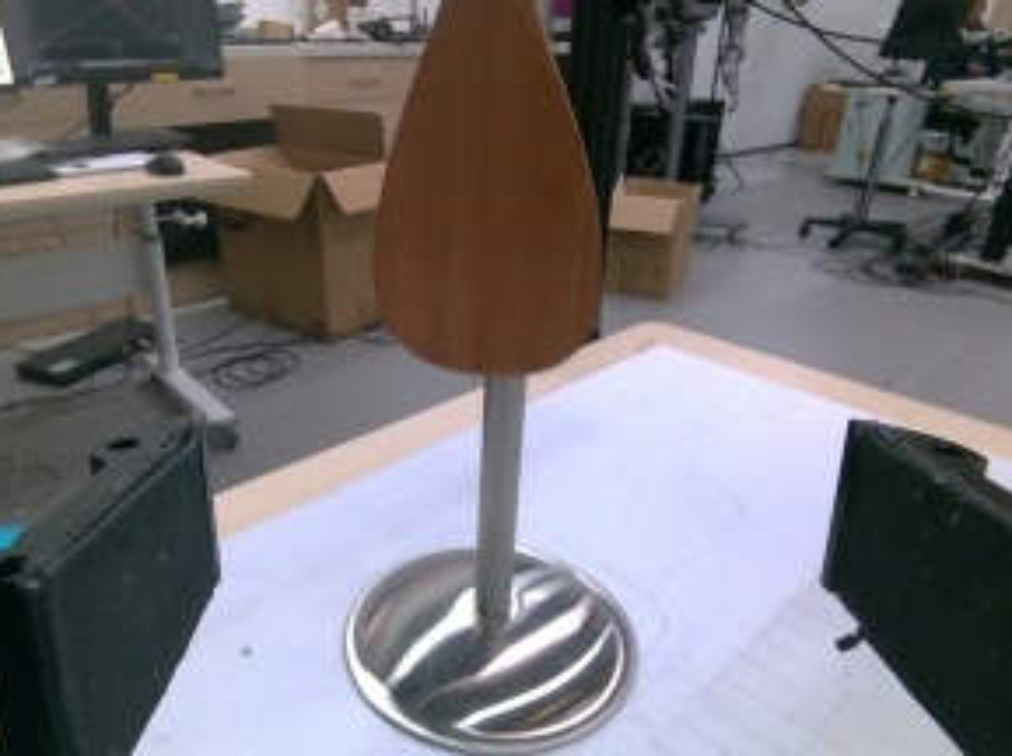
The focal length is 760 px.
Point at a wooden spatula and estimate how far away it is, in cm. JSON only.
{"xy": [488, 218], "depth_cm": 24.4}
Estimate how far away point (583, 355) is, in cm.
74.9
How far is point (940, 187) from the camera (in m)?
4.866
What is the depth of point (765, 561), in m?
0.452
